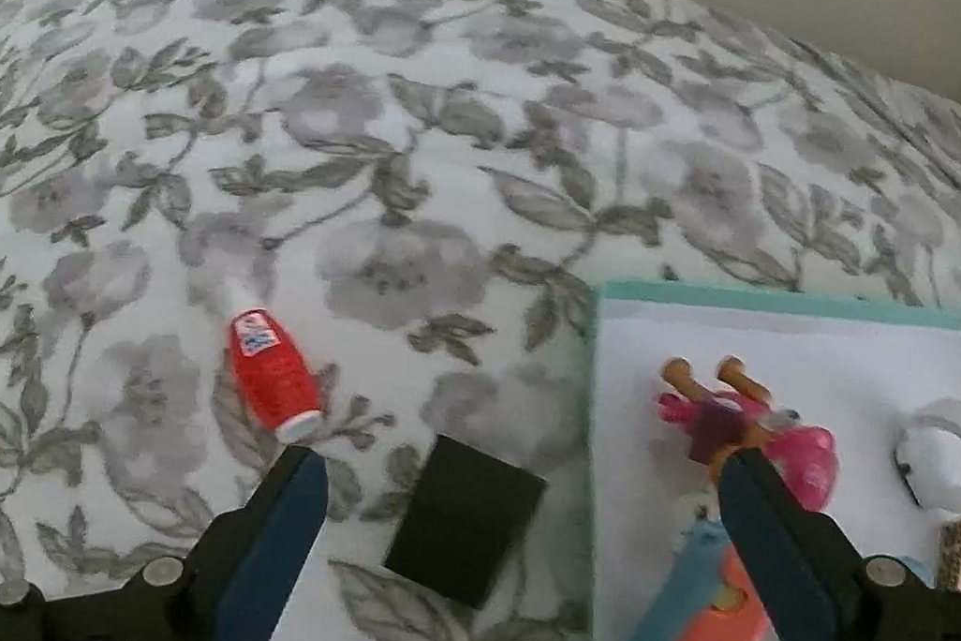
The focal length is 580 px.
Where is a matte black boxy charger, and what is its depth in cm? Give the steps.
Position in the image: (466, 522)
Endpoints: (408, 497), (515, 548)
Apparent span = sqrt((515 - 408)^2 + (548 - 497)^2) = 119 px
Actual span: about 4.0 cm
Depth = focal length * actual span / apparent span = 580 * 4.0 / 119 = 19.5 cm
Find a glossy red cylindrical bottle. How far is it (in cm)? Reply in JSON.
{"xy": [274, 377], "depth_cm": 20.5}
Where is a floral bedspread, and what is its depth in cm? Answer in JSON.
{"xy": [429, 145], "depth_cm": 28.9}
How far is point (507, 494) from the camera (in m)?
0.188
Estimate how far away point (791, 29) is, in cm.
42.8
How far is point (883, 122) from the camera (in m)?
0.369
